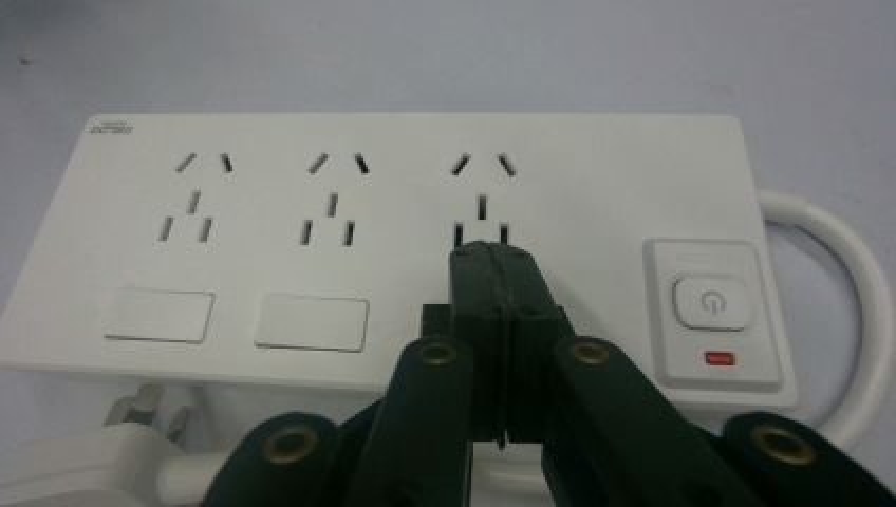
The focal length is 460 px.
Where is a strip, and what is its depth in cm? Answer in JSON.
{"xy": [392, 243], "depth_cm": 12.8}
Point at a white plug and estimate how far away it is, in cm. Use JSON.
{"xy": [96, 453], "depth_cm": 10.5}
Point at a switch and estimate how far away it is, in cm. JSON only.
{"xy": [711, 298], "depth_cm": 11.3}
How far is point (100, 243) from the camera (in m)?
0.136
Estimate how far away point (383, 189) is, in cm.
13.5
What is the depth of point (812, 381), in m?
0.129
